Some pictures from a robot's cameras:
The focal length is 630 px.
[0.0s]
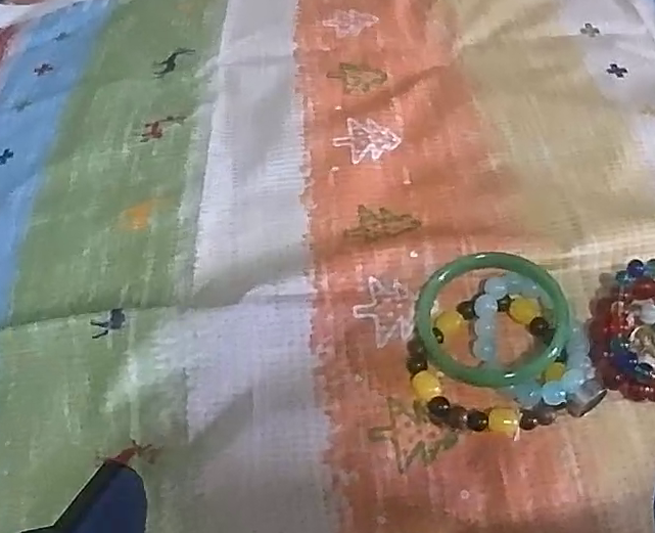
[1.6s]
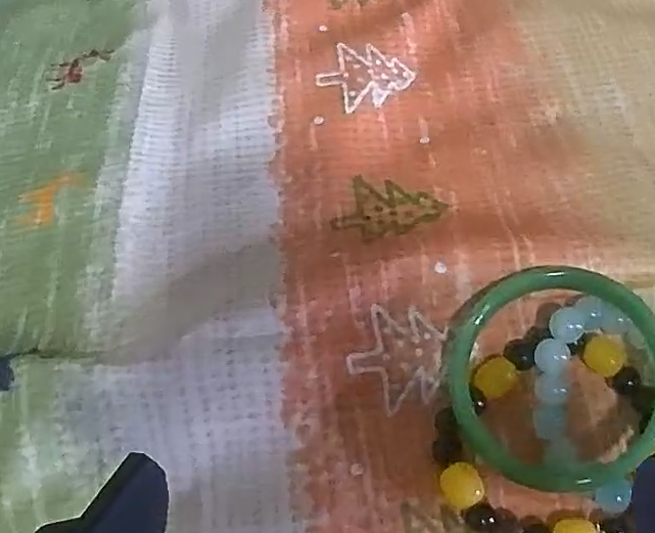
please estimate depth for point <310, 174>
approximately 24.4cm
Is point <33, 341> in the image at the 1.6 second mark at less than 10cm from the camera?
no
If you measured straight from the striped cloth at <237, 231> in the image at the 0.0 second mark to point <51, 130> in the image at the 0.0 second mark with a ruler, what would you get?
approximately 20.1cm
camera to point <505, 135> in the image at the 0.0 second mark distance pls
approximately 38.1cm
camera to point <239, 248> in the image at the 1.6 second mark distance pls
approximately 23.1cm
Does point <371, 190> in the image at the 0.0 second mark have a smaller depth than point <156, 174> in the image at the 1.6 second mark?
no
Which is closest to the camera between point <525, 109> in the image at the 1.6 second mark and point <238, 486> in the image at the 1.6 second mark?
point <238, 486> in the image at the 1.6 second mark
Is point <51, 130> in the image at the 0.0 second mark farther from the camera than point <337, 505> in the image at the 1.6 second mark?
yes
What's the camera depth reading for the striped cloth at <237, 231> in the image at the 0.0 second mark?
approximately 35.6cm
